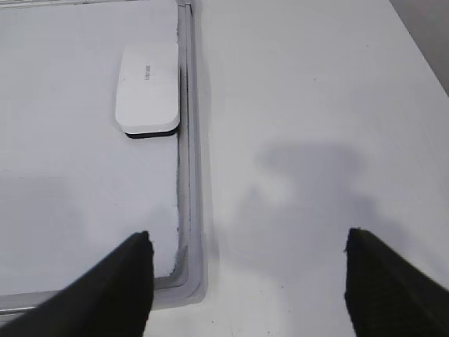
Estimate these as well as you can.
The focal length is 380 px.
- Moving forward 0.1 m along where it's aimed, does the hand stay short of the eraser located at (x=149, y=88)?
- yes
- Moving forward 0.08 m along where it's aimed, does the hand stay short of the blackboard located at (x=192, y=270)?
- yes
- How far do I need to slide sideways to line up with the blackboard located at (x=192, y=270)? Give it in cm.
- 4.2 cm left
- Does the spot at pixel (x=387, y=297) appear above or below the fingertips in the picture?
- below
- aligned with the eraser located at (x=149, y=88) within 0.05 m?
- no
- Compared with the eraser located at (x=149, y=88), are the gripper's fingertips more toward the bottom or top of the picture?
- bottom
